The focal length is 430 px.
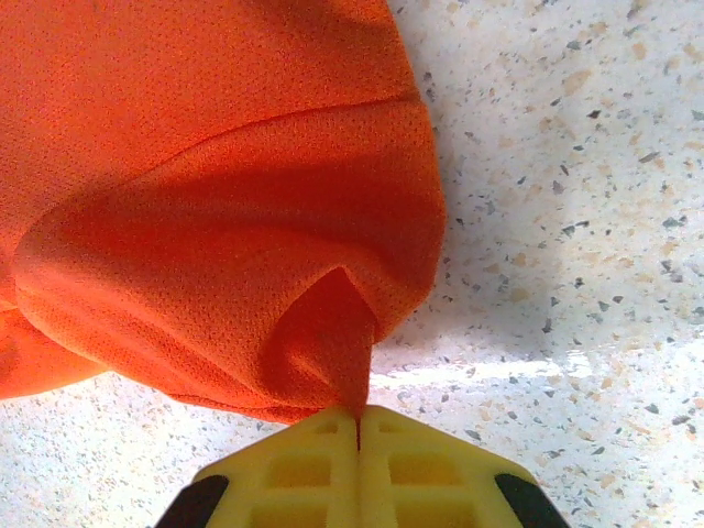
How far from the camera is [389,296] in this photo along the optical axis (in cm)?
10.5

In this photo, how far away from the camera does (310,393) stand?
110 millimetres

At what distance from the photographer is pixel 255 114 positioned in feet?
0.35

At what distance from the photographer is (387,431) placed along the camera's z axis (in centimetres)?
7.9

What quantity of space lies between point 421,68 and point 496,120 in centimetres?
2.0

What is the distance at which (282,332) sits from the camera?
108mm

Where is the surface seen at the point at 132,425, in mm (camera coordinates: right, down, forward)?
(-102, 72, 196)

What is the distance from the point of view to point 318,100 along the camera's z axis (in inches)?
3.97

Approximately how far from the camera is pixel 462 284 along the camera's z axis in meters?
0.11

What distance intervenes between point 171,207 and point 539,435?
11.9cm

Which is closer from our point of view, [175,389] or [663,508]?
[663,508]

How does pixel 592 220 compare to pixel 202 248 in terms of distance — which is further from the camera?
pixel 202 248

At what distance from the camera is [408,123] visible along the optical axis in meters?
0.10

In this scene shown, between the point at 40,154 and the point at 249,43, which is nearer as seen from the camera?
the point at 249,43

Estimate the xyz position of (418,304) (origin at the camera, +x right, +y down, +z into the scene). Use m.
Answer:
(0.016, 0.009, 0.107)

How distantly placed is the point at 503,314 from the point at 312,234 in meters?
0.05

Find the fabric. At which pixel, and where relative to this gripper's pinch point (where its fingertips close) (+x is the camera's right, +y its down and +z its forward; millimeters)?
(219,198), offset (-38, -54, 23)

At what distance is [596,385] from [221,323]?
0.09m
